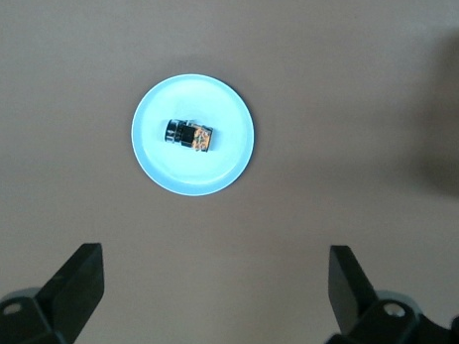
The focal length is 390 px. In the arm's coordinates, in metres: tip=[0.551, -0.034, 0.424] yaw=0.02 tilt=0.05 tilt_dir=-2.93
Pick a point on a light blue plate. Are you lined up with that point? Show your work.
Light blue plate: pixel (195, 97)
Where the gripper would land: (246, 135)
Error right in the picture ≈ -0.076 m
Error up in the picture ≈ 0.059 m
Picture right, in the arm's axes = (cos(yaw), sin(yaw)) = (cos(0.02), sin(0.02)) = (1.000, 0.020)
Picture up, in the arm's axes = (-sin(yaw), cos(yaw)) = (-0.020, 1.000)
Move = error right · picture right + error up · picture up = -0.076 · (1.000, 0.020) + 0.059 · (-0.020, 1.000) = (-0.077, 0.057) m
New position = tip + move = (0.551, -0.034) + (-0.077, 0.057) = (0.474, 0.023) m
Distance to move = √((-0.077)² + 0.057²) = 0.096 m
Lined up (within 0.02 m)? 0.096 ≥ 0.02, so no
